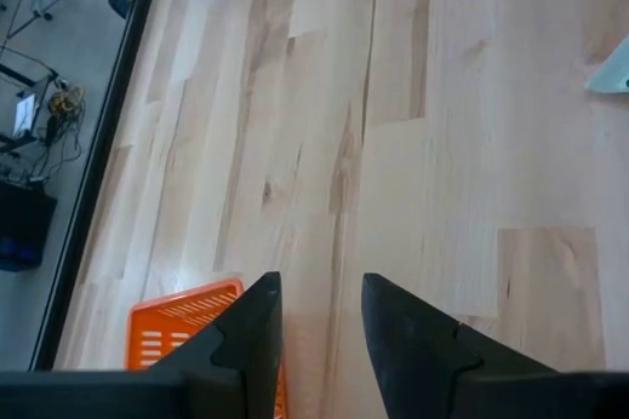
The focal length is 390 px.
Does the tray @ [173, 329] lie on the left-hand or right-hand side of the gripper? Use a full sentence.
Relative to my fingers, the tray @ [173, 329] is on my left.
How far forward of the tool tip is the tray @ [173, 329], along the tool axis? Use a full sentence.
In the pointing direction, the distance still to close between the jaws and the tray @ [173, 329] is 16.5 cm.
